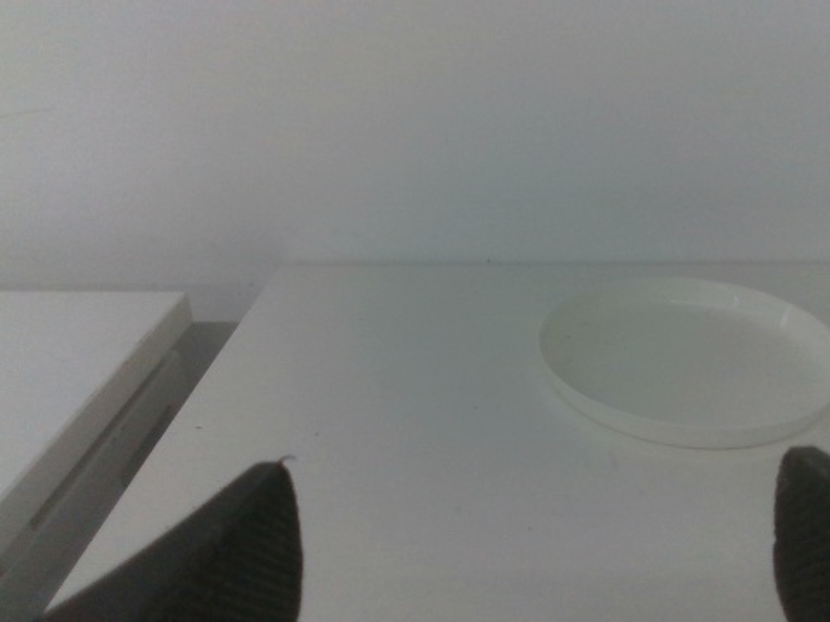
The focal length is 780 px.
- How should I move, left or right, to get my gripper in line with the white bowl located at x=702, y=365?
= right
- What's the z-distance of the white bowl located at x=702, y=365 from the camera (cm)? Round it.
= 48
